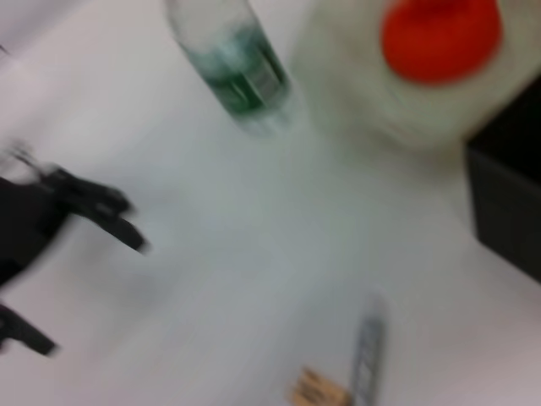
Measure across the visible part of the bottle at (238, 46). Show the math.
Actual size ~ 5.7 cm
Opposite edges: (197, 70), (264, 32)
Size in pixels = sqrt((264 - 197)**2 + (70 - 32)**2) = 77 px
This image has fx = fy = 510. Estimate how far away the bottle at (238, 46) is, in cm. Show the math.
Distance from the camera = focal length * actual size / size in pixels = 510 * 5.7 / 77 = 37.8 cm
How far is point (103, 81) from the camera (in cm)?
60.3
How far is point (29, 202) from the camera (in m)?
0.32
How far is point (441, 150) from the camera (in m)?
0.37
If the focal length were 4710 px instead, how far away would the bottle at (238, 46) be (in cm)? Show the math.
Distance from the camera = focal length * actual size / size in pixels = 4710 * 5.7 / 77 = 348.7 cm
